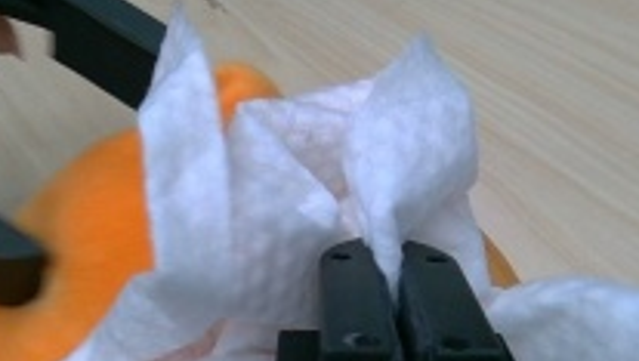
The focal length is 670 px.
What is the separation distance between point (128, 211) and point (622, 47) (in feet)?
0.874

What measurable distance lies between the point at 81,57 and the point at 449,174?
94mm

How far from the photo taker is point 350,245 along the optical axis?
0.113m

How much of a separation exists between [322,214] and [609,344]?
5.0cm

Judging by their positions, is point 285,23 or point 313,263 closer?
point 313,263

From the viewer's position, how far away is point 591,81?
29.9cm

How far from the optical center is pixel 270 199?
113mm

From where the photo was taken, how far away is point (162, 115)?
121mm

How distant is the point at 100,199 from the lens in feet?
0.413

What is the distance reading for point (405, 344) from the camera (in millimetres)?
85

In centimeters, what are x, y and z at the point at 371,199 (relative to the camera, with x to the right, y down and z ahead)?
(0.9, 0.3, 11.7)

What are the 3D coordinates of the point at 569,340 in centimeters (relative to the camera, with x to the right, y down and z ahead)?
(3.7, 2.4, 9.7)

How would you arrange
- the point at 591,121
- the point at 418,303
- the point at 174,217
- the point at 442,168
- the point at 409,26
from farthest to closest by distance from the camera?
the point at 409,26
the point at 591,121
the point at 442,168
the point at 174,217
the point at 418,303

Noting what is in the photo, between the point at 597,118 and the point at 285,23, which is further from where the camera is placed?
the point at 285,23

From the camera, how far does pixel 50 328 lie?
10.7cm

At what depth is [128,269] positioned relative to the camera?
11.4cm

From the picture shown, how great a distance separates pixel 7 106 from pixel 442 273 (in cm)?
28.5

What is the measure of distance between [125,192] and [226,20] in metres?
0.249

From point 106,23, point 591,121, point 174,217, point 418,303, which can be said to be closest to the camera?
point 418,303

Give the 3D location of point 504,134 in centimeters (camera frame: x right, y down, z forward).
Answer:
(7.5, -1.8, 27.7)

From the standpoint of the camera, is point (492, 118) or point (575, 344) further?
point (492, 118)

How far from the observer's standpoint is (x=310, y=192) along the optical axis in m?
0.118

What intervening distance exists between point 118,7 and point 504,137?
16.9cm
